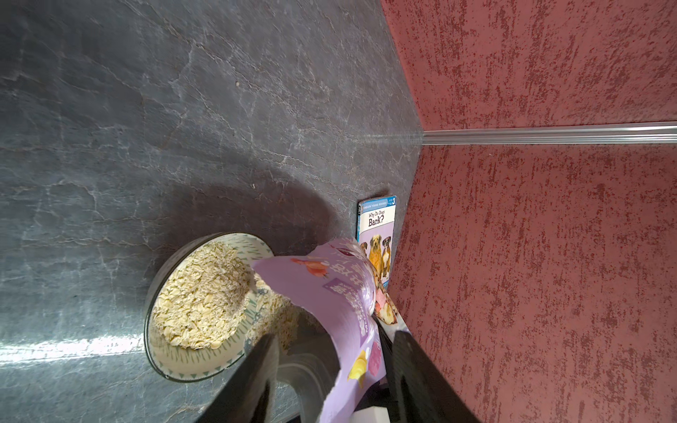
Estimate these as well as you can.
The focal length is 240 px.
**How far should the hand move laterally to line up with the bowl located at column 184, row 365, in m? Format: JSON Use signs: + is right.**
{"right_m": -0.120}

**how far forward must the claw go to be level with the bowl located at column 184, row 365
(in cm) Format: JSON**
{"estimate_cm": 5.5}

